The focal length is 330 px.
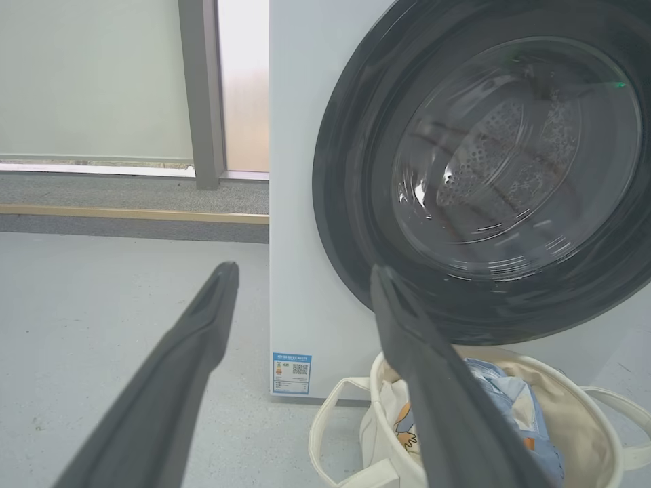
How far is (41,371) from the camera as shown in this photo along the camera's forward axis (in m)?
0.68

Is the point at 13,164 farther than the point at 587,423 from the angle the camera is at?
Yes

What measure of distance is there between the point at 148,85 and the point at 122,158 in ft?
1.09

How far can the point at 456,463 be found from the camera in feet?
0.19

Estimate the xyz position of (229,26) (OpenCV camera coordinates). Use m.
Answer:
(-0.340, -0.769, 1.135)

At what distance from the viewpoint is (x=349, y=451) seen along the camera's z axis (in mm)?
594

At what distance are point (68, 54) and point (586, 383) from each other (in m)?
1.77

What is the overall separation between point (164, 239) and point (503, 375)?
1181 millimetres

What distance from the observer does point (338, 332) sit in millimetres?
554

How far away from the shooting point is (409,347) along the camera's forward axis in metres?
0.07

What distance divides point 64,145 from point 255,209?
85.5cm

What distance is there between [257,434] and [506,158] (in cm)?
60.7

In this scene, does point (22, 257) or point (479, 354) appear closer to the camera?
point (479, 354)

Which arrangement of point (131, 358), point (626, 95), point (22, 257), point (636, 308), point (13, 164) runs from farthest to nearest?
point (13, 164) → point (22, 257) → point (131, 358) → point (636, 308) → point (626, 95)

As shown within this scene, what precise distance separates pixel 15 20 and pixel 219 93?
0.73 m

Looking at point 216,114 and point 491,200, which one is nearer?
point 491,200

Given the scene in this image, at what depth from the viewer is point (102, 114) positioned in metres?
1.24

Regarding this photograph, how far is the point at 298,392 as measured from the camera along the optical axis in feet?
2.09

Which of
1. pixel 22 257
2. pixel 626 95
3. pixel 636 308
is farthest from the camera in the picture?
pixel 22 257

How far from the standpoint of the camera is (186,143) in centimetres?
133.9

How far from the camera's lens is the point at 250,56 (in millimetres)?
1191

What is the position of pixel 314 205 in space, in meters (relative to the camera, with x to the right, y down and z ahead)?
(-0.014, -0.047, 0.416)

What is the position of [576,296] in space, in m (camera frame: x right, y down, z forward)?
(0.346, 0.073, 0.467)
